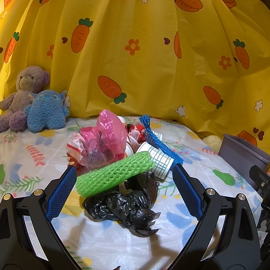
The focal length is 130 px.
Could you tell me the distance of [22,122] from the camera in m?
0.33

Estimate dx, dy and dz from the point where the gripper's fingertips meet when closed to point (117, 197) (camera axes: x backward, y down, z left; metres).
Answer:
(-0.033, 0.057, 0.013)

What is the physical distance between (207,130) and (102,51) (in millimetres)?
699

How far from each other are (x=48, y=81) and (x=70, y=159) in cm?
51.5

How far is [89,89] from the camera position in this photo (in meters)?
0.48

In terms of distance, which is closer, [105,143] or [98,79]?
[105,143]

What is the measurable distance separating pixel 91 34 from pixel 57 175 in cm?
49.5

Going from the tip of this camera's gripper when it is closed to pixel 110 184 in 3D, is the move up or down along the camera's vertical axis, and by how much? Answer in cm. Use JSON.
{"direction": "down", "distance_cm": 3.5}

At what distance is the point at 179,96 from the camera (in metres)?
0.52

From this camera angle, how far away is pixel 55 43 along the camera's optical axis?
360 mm

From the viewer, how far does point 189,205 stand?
0.08 meters

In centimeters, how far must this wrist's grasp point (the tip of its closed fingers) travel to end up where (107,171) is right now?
5.0

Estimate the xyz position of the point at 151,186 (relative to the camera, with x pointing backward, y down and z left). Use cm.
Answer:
(-20.6, 8.8, -2.9)

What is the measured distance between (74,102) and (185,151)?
47.2 centimetres

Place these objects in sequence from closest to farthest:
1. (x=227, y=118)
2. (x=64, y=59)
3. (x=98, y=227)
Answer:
(x=98, y=227)
(x=64, y=59)
(x=227, y=118)

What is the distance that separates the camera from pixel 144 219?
0.15 metres

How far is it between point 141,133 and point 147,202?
149 millimetres

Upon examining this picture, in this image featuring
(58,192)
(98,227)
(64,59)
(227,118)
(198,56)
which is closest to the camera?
(58,192)

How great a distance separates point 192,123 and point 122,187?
558 mm

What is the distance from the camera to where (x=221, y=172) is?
30.7 cm

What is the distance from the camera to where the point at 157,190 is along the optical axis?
8.11 inches

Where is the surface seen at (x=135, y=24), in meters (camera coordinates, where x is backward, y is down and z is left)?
(-0.418, -0.513, -0.014)

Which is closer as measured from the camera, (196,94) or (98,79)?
(98,79)

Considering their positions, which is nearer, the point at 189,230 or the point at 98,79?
the point at 189,230

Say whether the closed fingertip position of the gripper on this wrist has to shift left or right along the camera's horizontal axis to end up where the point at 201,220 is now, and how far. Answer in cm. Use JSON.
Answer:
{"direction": "right", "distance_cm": 4.9}

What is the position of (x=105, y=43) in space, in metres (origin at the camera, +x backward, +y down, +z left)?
(-0.448, -0.409, 0.126)

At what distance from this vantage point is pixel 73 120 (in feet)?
1.66
